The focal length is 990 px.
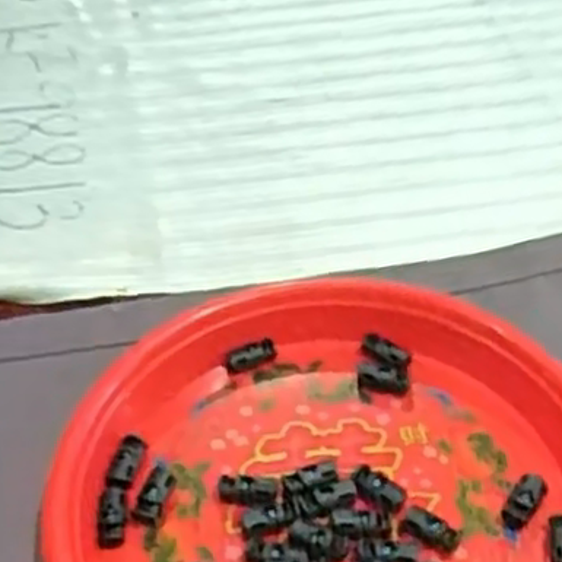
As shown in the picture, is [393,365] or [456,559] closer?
[456,559]

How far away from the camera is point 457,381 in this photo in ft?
1.675

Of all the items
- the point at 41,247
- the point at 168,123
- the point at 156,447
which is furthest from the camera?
the point at 168,123

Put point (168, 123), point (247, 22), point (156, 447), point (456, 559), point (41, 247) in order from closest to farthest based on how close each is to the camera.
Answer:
point (456, 559) → point (156, 447) → point (41, 247) → point (168, 123) → point (247, 22)

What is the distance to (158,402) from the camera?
19.48 inches

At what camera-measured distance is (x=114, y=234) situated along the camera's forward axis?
61.2 cm

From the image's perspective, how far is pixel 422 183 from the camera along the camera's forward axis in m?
0.646

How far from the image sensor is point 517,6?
0.795 m

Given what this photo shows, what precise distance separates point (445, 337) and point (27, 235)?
0.871 feet

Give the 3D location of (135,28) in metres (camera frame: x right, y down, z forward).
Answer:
(-0.112, -0.191, 0.794)

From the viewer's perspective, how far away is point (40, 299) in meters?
0.567

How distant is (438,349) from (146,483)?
0.166m

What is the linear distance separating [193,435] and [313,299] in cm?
9.8

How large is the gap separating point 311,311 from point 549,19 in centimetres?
38.3

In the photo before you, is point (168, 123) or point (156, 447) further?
point (168, 123)

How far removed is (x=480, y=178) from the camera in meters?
0.646

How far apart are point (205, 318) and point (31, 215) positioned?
0.169 metres

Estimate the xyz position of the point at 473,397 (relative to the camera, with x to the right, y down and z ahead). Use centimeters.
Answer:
(9.8, 6.0, 50.3)

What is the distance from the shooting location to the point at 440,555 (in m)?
0.436

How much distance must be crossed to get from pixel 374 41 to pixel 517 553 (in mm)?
438

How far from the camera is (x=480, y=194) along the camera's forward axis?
634 millimetres

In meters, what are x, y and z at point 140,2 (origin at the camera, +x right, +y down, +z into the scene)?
(-0.109, -0.215, 0.812)

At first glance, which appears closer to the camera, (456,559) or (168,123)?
(456,559)
